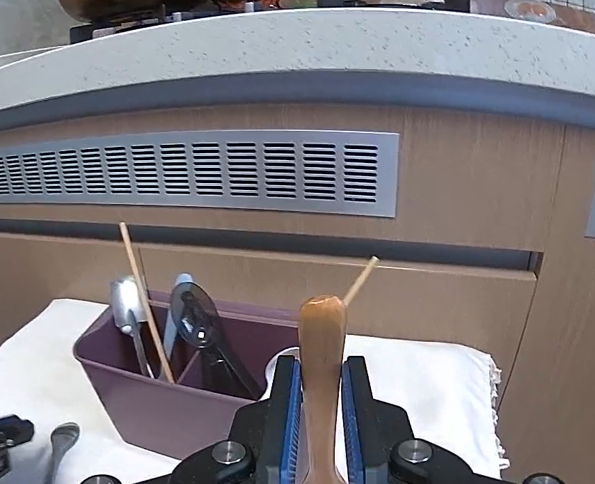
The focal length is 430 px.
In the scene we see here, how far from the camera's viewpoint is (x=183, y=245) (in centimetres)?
47.6

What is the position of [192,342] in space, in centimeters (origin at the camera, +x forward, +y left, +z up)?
(29.8, 7.7, -7.2)

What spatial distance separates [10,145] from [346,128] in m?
0.437

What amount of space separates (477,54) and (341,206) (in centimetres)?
18.5

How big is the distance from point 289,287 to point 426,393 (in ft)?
0.592

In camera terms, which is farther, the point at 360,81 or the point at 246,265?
the point at 246,265

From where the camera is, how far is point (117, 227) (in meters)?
0.488

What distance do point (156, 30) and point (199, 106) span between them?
3.41 inches

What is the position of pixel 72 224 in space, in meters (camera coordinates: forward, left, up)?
(0.505, 0.294, 0.025)

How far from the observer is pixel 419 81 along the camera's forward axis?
13.16 inches

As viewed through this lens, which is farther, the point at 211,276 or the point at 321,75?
the point at 211,276

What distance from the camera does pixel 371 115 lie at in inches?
14.07

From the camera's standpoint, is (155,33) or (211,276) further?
(211,276)

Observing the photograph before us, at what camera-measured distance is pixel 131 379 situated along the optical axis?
0.269 meters

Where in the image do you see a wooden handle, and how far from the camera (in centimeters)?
[321, 377], 11.8 centimeters

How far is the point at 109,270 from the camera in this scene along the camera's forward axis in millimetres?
509

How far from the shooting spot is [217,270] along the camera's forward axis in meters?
0.468

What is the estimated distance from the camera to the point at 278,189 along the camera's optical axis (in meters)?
0.407
